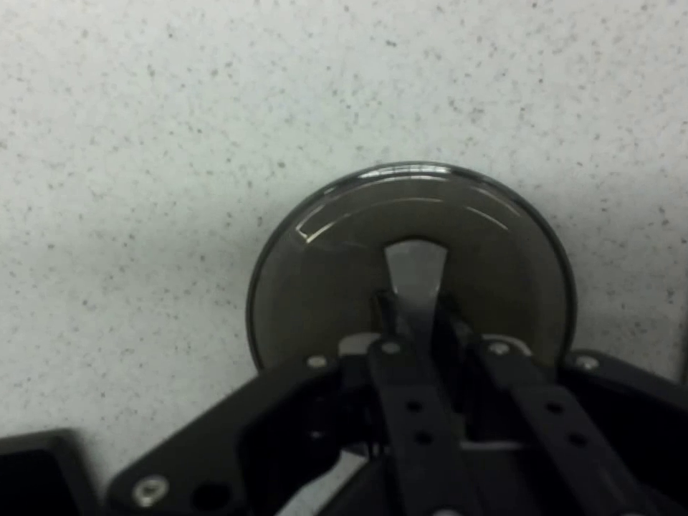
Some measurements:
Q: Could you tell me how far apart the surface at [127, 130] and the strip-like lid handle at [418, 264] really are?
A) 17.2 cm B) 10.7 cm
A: B)
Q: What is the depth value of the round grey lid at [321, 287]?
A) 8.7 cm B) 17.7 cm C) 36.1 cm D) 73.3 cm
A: B)
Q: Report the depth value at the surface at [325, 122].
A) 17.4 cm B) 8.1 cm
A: A)
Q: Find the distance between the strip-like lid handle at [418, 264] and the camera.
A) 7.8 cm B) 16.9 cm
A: B)
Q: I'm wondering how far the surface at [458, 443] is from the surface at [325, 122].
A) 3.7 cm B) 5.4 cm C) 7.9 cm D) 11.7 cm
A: D)
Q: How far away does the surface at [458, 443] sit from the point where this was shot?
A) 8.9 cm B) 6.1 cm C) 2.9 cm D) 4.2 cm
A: A)
